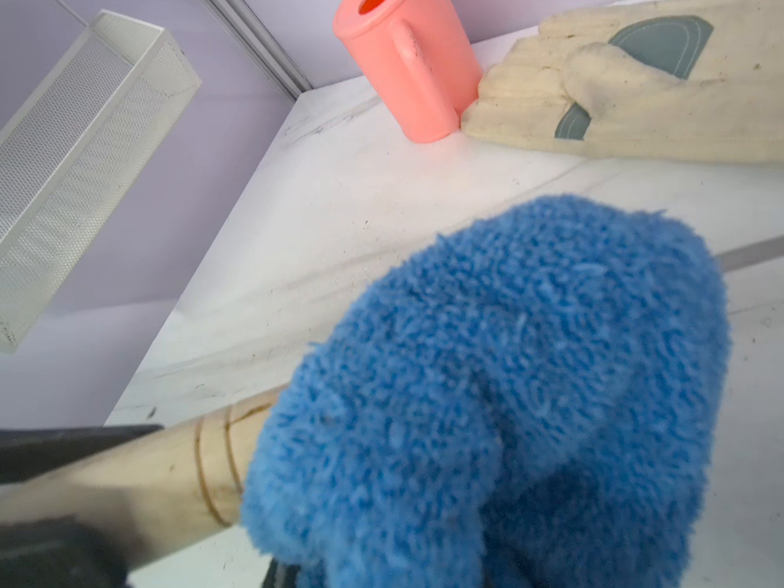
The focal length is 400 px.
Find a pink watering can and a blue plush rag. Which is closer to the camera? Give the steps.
Pink watering can: pixel (400, 32), depth ~ 29.0 cm
Blue plush rag: pixel (482, 378), depth ~ 5.7 cm
Comparison: 5.7 < 29.0
Closer to the camera: blue plush rag
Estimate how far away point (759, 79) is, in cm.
22.6
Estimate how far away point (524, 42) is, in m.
0.351
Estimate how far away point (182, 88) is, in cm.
43.7
